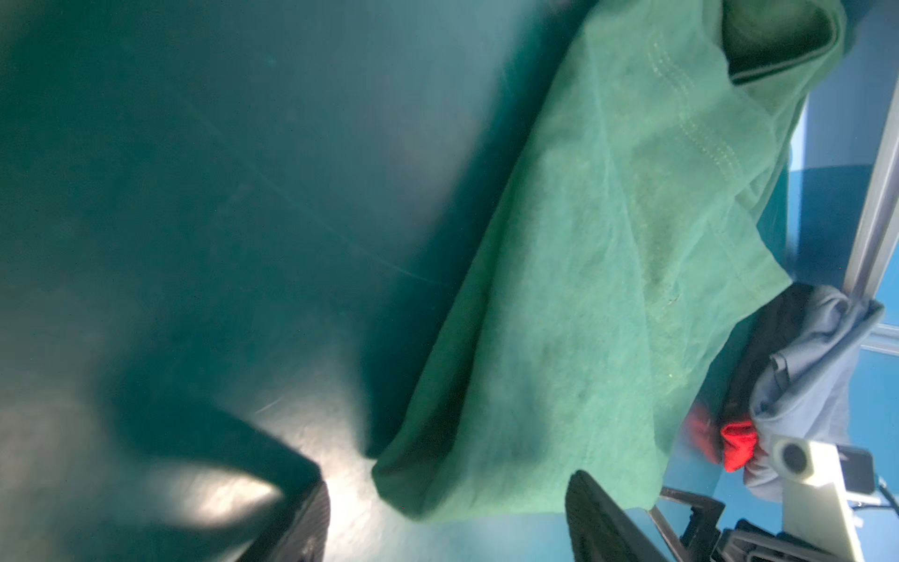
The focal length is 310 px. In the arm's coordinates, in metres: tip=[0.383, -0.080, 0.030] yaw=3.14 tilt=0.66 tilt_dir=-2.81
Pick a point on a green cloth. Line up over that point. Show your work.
Green cloth: pixel (622, 266)
Spot straight below the gripper: (440, 474)
Offset right in the picture ~ 0.098 m
Offset up in the picture ~ 0.048 m
Picture right, in the arm's axes = (cos(yaw), sin(yaw)) = (cos(3.14), sin(3.14)) = (-1.000, 0.002)
Picture up, in the arm's axes = (-sin(yaw), cos(yaw)) = (-0.002, -1.000)
Move = offset right * picture right + offset up * picture up = 0.098 * (-1.000, 0.002) + 0.048 * (-0.002, -1.000) = (-0.098, -0.048) m
New position = tip + move = (0.383, -0.080) + (-0.098, -0.048) = (0.285, -0.128) m
Distance to move = sqrt((-0.098)**2 + (-0.048)**2) = 0.109 m
Lined up before the move (within 0.02 m)? 0.109 >= 0.02, so no
